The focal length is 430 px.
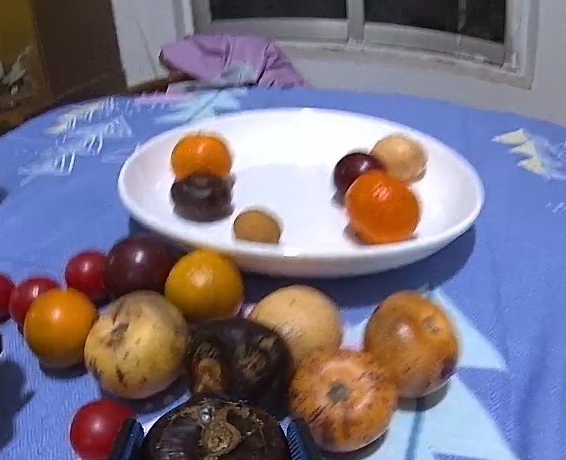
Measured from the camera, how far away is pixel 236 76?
3.590ft

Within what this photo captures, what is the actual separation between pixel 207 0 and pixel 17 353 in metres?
1.532

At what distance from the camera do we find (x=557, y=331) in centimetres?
20.9

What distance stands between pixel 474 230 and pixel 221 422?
10.07 inches

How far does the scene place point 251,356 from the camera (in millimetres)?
149

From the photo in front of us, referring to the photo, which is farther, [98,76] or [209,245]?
[98,76]

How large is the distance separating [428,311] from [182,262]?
114 mm

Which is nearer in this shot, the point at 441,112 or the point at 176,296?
the point at 176,296

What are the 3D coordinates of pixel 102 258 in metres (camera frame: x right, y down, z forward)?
(-0.098, 0.013, 0.221)

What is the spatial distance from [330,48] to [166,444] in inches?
55.64

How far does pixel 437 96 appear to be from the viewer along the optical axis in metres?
1.298

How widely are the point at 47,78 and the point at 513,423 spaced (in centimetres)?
131.4

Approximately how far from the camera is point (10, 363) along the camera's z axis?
185mm

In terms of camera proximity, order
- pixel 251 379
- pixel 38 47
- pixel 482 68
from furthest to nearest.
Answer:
pixel 482 68 → pixel 38 47 → pixel 251 379

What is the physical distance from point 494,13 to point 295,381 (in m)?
1.523

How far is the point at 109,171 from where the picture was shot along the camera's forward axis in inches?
15.57

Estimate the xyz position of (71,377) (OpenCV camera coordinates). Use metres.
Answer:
(-0.101, 0.068, 0.179)

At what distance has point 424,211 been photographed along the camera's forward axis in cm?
30.3

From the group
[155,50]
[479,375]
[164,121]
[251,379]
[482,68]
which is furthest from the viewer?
[155,50]

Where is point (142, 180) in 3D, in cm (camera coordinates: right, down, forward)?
(-10.0, -3.8, 30.1)

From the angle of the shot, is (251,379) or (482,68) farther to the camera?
(482,68)

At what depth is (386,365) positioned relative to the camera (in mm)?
160

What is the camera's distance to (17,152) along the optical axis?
0.485 meters
